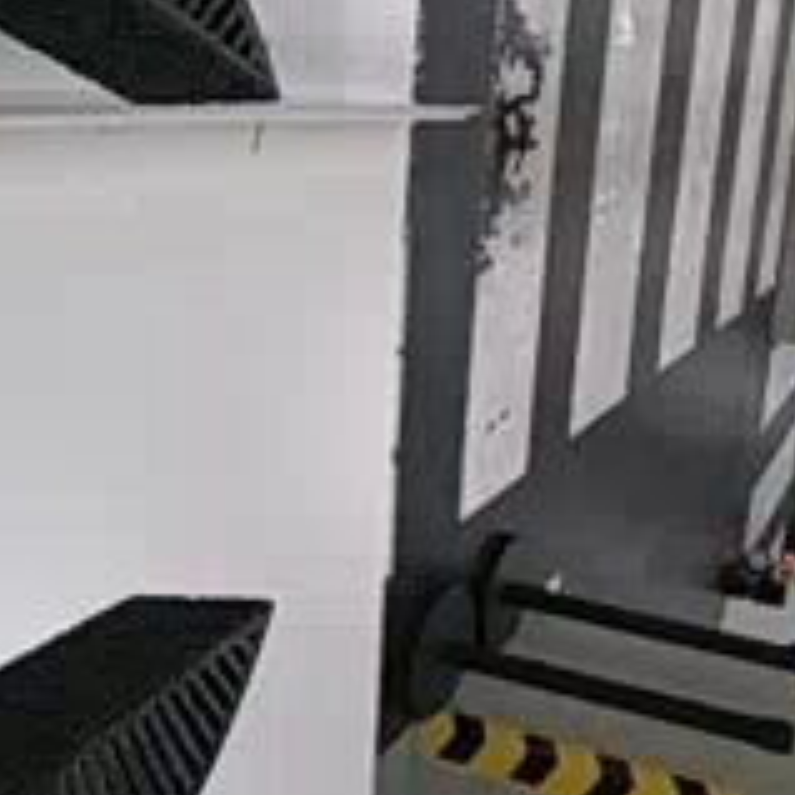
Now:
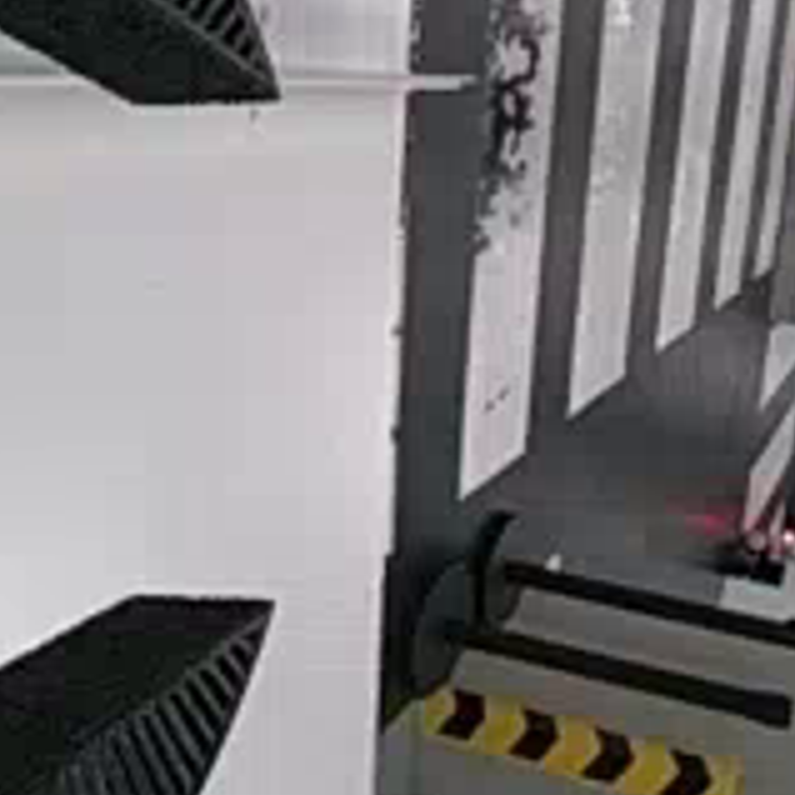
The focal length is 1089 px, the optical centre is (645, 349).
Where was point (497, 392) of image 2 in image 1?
[499, 412]
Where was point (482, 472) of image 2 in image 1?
[483, 493]
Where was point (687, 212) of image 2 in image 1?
[690, 231]
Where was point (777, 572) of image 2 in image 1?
[778, 592]
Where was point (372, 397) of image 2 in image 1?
[374, 417]
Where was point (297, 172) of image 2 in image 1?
[299, 205]
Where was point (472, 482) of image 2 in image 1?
[473, 503]
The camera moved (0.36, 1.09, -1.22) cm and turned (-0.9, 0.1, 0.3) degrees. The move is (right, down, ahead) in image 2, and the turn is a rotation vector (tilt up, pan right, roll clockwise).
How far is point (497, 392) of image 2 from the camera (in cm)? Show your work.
In image 1: (499, 412)
Lens distortion: small
With the camera's turn undone = (499, 412) rotated by (0.9, -0.1, -0.3) degrees = (497, 396)
Parallax in y = 396 − 392 = 4 px, too small to triangulate
Depth ≈ 280.8 cm
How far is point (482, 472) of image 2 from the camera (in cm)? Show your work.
In image 1: (483, 493)
Lens distortion: small
With the camera's turn undone = (483, 493) rotated by (0.9, -0.1, -0.3) degrees = (482, 477)
Parallax in y = 477 − 472 = 5 px, too small to triangulate
Depth ≈ 280.4 cm
